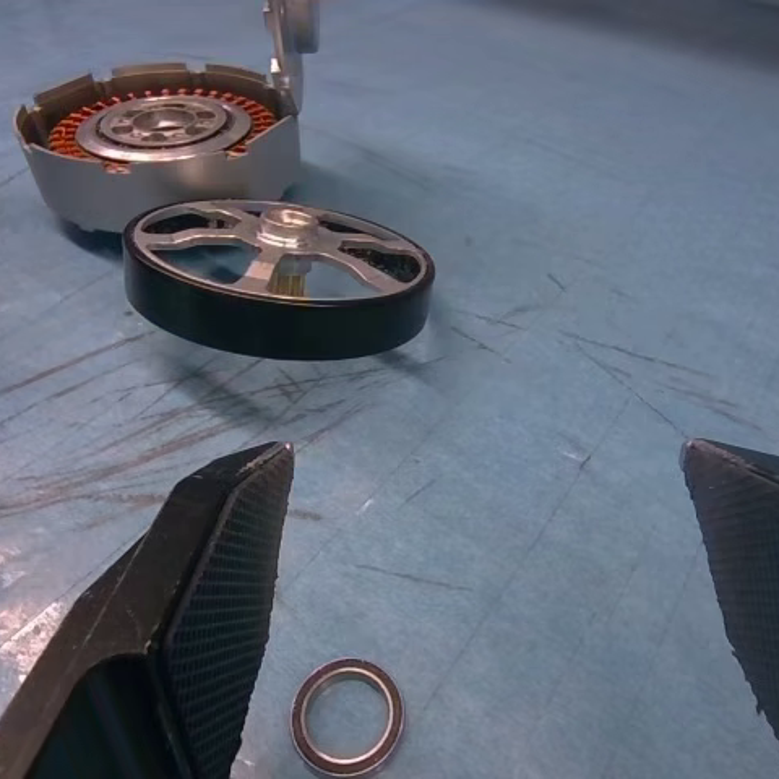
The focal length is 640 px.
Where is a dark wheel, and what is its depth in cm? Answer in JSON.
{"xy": [314, 304], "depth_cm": 15.1}
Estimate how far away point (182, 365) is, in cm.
18.5
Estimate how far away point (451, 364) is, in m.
0.19
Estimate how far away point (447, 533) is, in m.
0.15
